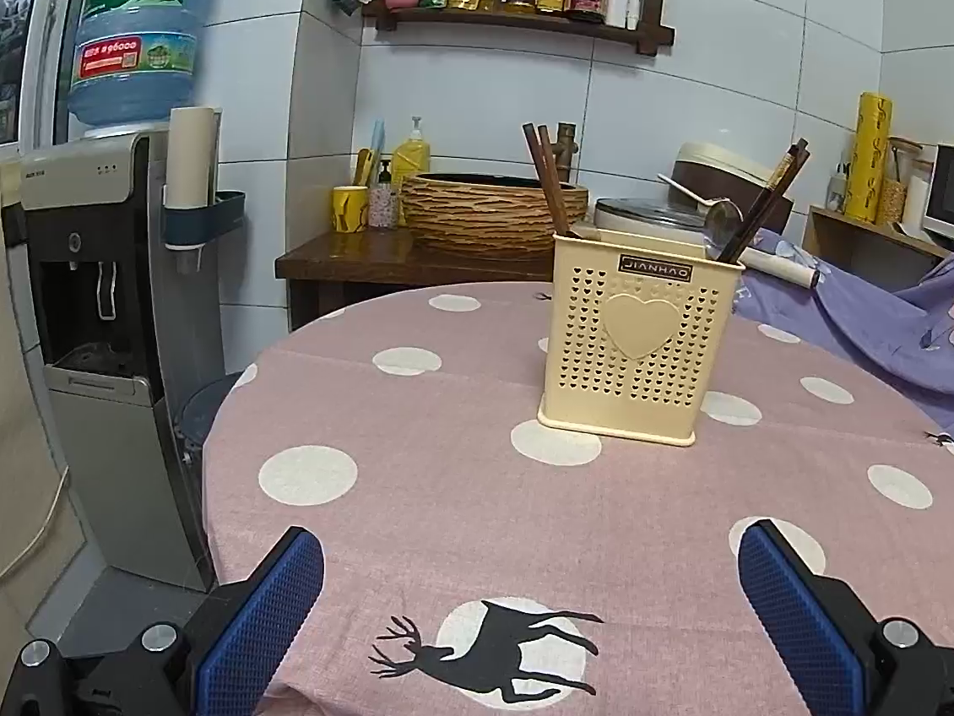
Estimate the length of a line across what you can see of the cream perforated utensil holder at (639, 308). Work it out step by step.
Real size ≈ 12.9 cm
Opposite edges: (552, 324), (717, 348)
Size in the image = √((717 − 552)² + (348 − 324)²) = 167 px
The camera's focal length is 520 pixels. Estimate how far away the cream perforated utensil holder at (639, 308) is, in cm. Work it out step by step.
Depth = focal length × real size / size in the image = 520 × 12.9 / 167 = 40.2 cm
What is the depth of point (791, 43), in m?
1.110
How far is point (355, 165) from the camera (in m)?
1.221
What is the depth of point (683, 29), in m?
1.108
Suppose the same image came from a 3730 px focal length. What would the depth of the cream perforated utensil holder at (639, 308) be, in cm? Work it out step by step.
Depth = focal length × real size / size in the image = 3730 × 12.9 / 167 = 288.1 cm
